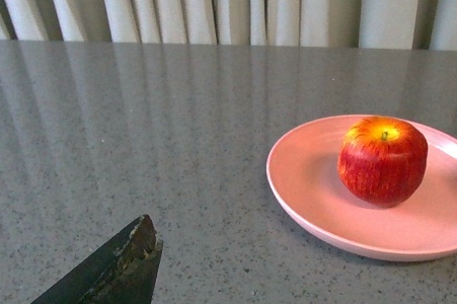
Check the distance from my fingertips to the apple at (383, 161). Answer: The fingertips are 8.3 inches from the apple at (383, 161).
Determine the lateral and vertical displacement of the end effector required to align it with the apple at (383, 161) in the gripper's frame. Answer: Aligning the claw with the apple at (383, 161) in the gripper's frame takes 2.6 inches right and 3.8 inches down.
